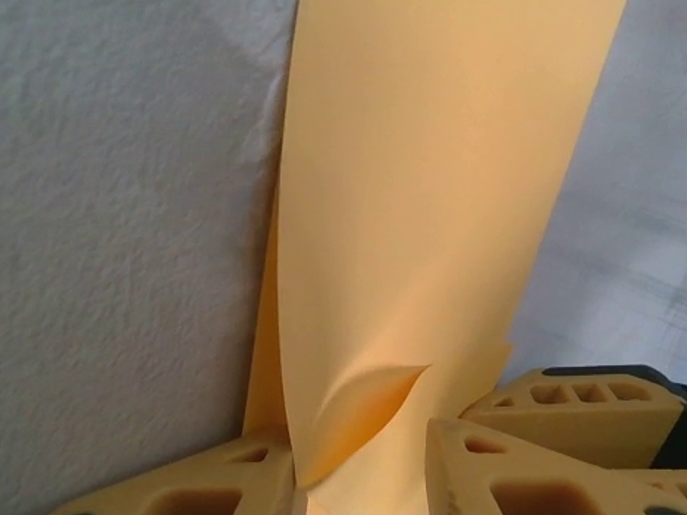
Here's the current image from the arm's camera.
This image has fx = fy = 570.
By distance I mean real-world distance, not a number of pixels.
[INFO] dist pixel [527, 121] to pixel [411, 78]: 46 millimeters
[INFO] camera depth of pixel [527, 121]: 123 millimeters
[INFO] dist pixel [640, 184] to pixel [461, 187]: 144 millimeters
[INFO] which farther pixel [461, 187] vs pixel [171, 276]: pixel [461, 187]
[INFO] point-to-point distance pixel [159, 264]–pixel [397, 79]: 45 millimeters
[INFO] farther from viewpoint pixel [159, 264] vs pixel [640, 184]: pixel [640, 184]
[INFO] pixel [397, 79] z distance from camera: 86 millimeters
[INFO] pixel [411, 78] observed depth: 89 millimeters
